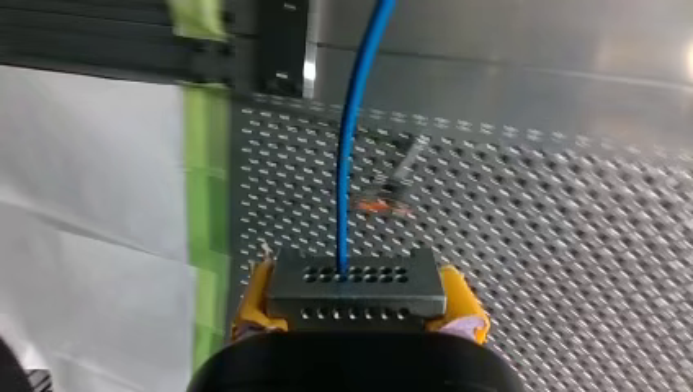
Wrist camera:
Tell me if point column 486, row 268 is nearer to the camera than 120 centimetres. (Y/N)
Y.
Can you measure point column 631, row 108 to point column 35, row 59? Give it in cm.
59.6 centimetres.
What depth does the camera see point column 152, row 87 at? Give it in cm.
51.0 centimetres.
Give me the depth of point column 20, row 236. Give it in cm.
64.9 centimetres.
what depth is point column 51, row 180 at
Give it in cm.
60.0 centimetres.
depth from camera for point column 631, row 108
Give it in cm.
40.0 centimetres.
